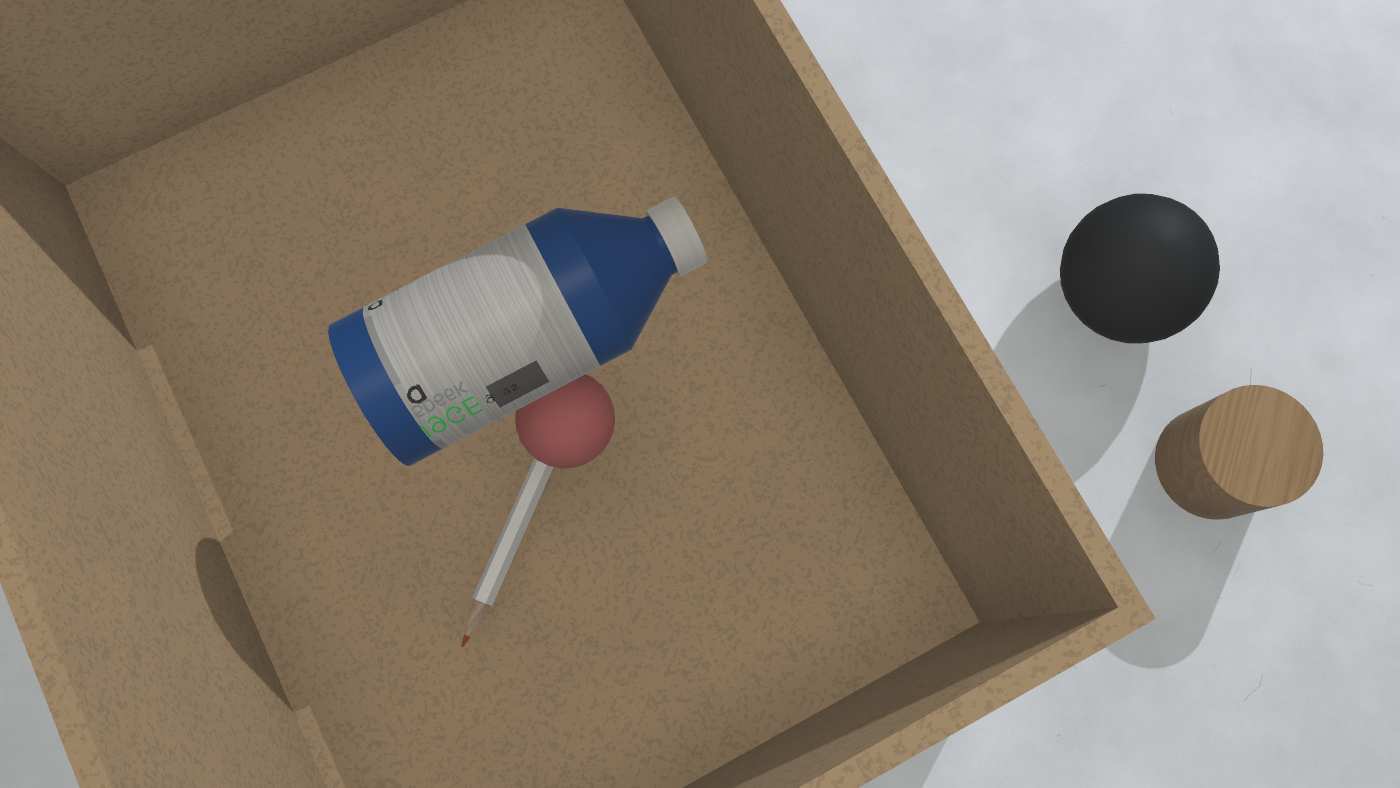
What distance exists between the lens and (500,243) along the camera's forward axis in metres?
0.439

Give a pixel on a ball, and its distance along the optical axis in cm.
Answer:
[568,424], 46.7 cm

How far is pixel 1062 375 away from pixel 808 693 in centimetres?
18.9

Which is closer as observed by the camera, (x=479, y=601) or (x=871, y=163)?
(x=871, y=163)

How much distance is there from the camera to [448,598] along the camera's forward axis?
50.0cm

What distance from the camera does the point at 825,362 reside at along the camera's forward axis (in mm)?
525

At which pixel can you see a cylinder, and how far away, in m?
(1239, 453), 0.472 m

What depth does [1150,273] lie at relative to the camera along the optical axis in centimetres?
47.2

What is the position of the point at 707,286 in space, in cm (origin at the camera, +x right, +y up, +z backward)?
(0.4, 5.1, -53.3)

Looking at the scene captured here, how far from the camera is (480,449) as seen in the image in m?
0.515

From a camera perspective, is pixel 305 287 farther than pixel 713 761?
Yes

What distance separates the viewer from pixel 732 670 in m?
0.494

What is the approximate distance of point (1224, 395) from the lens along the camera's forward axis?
478 millimetres

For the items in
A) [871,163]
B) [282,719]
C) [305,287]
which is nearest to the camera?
[871,163]

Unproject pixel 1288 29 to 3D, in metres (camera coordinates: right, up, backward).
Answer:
(0.297, 0.184, -0.569)

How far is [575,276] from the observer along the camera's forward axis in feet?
1.399

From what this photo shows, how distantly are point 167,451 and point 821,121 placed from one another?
32.4 cm

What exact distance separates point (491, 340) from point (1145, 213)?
280mm

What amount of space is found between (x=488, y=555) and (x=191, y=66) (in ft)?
0.852
